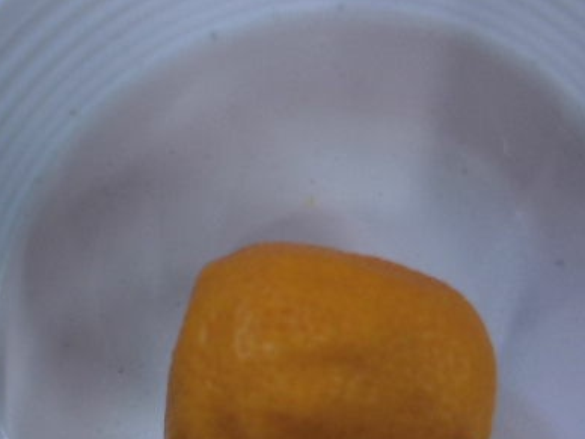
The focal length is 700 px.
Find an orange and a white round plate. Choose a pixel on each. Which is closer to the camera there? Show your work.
Orange: at (332, 397), depth ≈ 13.4 cm
White round plate: at (453, 89), depth ≈ 16.6 cm
Depths: 13.4 < 16.6
Answer: orange
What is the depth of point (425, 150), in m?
0.178
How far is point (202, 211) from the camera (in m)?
0.183
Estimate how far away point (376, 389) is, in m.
0.134
